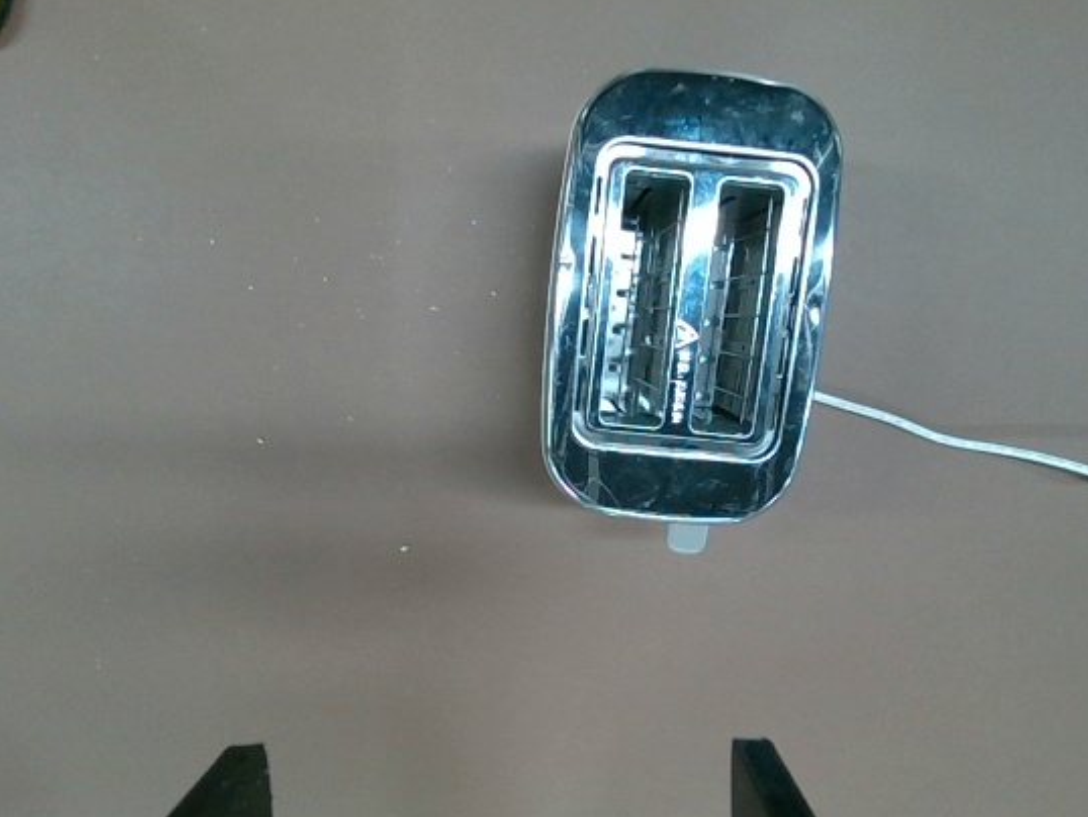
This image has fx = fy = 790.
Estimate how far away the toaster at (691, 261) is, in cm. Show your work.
Physical span ~ 24.1 cm
Endpoints: (665, 520), (711, 74)
Apparent span = sqrt((711 - 665)**2 + (520 - 74)**2) = 448 px
Depth = focal length * physical span / apparent span = 790 * 24.1 / 448 = 42.5 cm
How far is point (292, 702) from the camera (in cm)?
66.2
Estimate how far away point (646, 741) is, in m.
0.674
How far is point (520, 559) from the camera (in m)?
0.642
